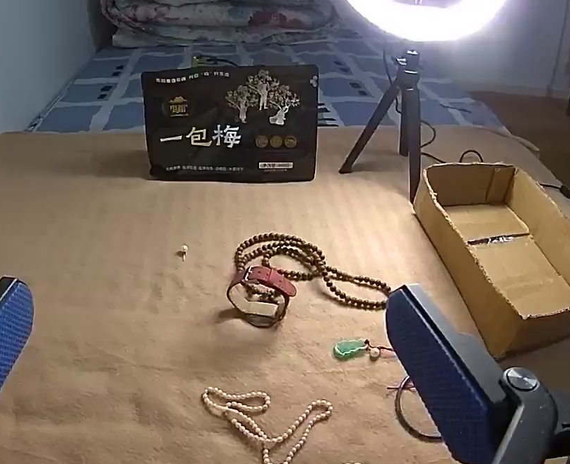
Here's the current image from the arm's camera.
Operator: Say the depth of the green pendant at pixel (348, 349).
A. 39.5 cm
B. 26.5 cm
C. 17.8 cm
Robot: A
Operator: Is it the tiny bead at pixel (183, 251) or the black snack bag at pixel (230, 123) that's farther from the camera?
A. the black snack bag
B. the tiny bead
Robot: A
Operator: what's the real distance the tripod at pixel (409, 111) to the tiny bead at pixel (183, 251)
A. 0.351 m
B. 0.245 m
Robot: A
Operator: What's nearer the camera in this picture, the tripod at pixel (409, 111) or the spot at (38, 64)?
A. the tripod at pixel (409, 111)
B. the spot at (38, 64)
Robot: A
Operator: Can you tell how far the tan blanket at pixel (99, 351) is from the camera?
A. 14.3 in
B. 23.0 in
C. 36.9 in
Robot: A
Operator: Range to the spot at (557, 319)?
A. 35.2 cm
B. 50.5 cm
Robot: A
